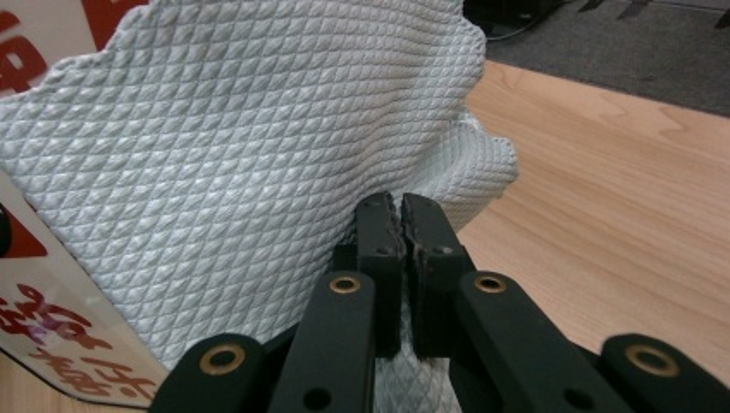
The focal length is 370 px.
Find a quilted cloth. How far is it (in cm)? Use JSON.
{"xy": [202, 141], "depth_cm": 7.9}
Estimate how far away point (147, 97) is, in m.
0.07
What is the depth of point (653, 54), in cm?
109.0
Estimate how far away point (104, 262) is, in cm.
7.6
